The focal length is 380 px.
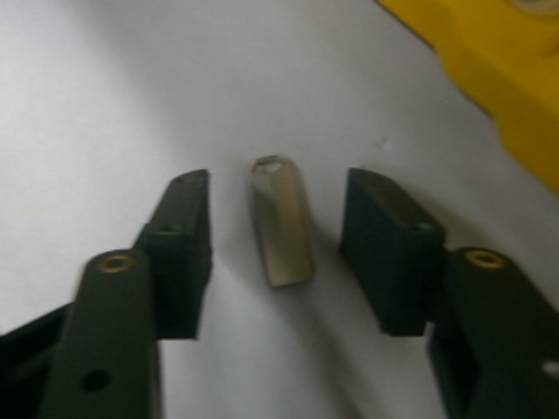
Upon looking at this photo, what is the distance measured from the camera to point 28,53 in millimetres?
138

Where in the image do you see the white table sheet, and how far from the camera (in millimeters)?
[13, 131], 129 millimeters

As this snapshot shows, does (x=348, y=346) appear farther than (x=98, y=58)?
No

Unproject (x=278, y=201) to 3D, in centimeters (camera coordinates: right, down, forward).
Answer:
(0.0, -0.2, 11.4)

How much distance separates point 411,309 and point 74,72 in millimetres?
136

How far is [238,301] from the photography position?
0.108 m

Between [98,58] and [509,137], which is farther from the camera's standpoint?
[98,58]

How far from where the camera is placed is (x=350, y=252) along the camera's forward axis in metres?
0.106

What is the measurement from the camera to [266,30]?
5.18 inches

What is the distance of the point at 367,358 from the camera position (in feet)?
0.335

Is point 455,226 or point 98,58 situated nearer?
point 455,226

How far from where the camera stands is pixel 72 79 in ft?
0.435

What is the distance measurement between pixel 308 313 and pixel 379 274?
3.2 cm

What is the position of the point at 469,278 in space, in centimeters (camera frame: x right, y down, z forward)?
(3.3, 1.2, 6.8)

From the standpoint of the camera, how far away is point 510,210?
4.35 inches

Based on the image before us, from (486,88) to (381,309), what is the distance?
0.212ft

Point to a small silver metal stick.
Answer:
[280,220]

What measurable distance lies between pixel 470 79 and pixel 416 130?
20mm

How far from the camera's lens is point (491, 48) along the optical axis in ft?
0.313
